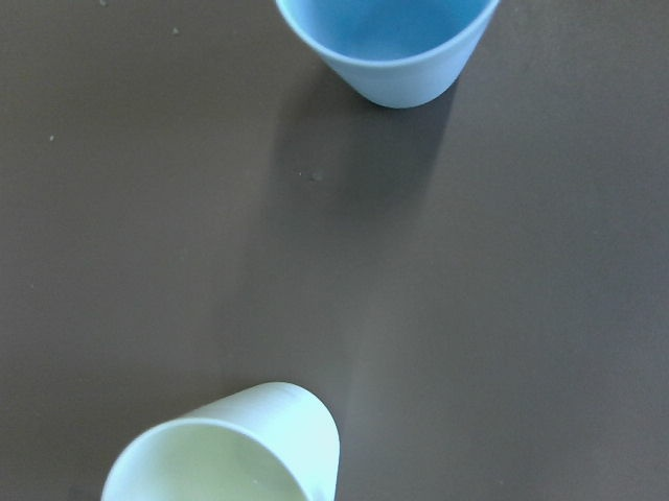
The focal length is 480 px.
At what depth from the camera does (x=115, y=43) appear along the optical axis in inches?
9.91

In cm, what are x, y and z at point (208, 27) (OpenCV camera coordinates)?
(-6.4, -11.1, 24.2)

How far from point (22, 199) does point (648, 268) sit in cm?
31.0

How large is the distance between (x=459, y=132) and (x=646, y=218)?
3.42 inches

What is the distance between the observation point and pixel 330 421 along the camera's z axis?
0.224 meters

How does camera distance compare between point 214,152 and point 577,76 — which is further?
point 214,152

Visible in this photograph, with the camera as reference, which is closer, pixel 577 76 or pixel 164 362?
pixel 577 76

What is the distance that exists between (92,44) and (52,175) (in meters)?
0.073

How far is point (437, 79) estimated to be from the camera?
0.586 ft

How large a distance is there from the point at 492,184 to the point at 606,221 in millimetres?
50

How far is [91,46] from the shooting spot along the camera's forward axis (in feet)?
0.835

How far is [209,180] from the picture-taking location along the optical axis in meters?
0.242

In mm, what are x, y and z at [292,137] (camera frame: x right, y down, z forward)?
(-21, -54, 234)

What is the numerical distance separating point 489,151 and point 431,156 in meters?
0.026

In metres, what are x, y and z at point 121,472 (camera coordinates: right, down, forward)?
(-0.074, 0.077, 0.166)

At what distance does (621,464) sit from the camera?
0.206m

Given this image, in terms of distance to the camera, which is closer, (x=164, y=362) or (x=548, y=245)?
(x=548, y=245)

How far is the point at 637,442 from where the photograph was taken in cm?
20.4

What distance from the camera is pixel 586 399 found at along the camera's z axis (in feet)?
0.683

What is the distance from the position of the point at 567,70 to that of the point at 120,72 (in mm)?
217

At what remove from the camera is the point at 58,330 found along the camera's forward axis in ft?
0.847
